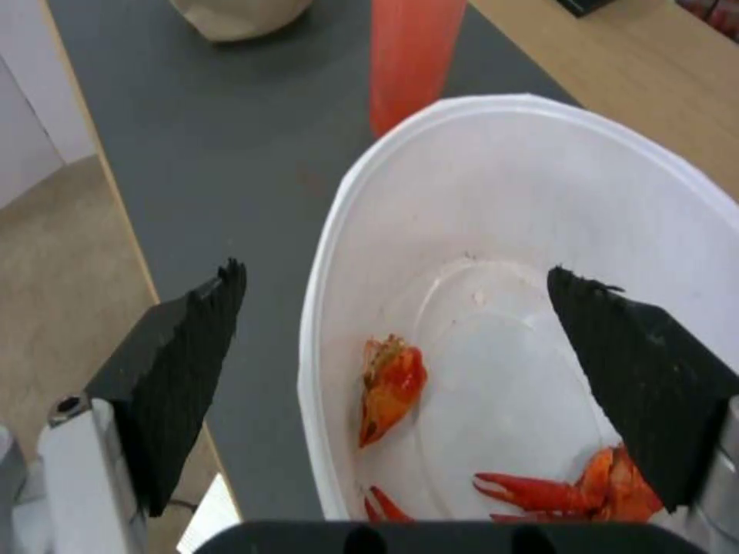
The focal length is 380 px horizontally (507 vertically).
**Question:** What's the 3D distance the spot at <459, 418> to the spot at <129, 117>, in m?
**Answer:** 0.321 m.

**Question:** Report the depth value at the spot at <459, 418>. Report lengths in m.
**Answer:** 0.221 m.

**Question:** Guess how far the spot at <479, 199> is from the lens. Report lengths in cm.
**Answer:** 24.0 cm.

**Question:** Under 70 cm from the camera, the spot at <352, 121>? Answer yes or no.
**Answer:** Yes.

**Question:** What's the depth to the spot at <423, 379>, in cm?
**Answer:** 21.4 cm.

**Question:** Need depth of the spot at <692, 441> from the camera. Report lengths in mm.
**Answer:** 77 mm.

